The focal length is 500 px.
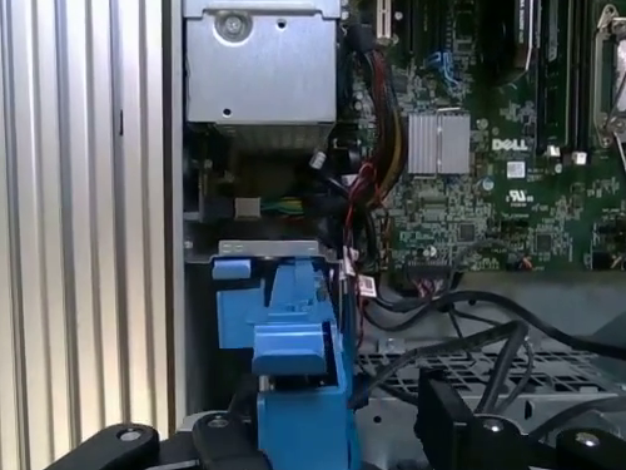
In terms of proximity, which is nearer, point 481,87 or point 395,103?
point 395,103

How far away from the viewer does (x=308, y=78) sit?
0.207 meters

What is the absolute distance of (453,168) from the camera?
35.4 centimetres

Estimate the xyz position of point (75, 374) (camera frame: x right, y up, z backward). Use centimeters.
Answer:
(-17.8, -10.4, -36.7)

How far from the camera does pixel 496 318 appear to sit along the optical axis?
0.380 metres

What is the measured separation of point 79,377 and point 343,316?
0.713 ft

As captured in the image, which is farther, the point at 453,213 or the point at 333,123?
the point at 453,213

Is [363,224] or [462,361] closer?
[363,224]

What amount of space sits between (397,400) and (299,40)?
0.200 metres

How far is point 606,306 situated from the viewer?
0.385 meters

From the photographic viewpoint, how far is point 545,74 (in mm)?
352

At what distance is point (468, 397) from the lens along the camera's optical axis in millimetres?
289

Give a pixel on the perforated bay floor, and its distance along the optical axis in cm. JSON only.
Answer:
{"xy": [405, 374], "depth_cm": 32.0}

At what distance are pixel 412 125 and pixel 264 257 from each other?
18.0 centimetres

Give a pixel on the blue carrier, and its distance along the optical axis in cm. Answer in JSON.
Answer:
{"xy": [301, 379], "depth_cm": 12.4}

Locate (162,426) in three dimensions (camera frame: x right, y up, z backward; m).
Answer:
(-0.114, -0.145, -0.372)

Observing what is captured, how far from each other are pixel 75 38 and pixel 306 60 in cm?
23.7

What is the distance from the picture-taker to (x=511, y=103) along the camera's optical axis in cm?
35.8

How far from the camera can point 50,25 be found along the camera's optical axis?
35.3 cm
